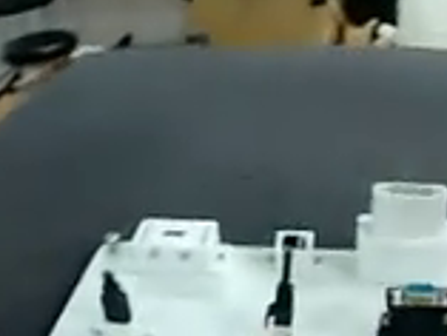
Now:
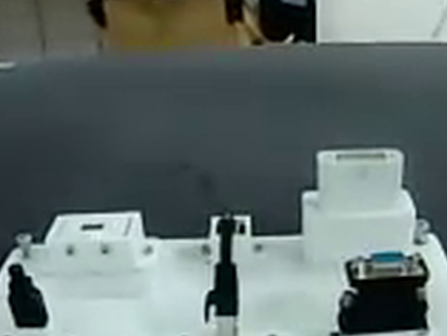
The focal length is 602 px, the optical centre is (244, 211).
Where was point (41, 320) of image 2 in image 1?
[125, 317]
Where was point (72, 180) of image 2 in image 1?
[157, 179]
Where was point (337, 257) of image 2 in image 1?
[381, 281]
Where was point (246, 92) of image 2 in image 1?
[321, 97]
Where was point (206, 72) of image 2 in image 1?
[285, 72]
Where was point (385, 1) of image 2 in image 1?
out of view
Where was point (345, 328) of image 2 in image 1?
out of view
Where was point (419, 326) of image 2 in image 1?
out of view
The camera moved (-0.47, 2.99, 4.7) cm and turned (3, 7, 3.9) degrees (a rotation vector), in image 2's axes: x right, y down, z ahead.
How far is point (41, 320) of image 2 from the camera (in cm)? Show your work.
In image 1: (125, 317)
Lens distortion: too large to triangulate
Estimated depth ≈ 26.1 cm
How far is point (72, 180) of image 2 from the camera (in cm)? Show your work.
In image 1: (157, 179)
Lens distortion: too large to triangulate
Estimated depth ≈ 44.7 cm
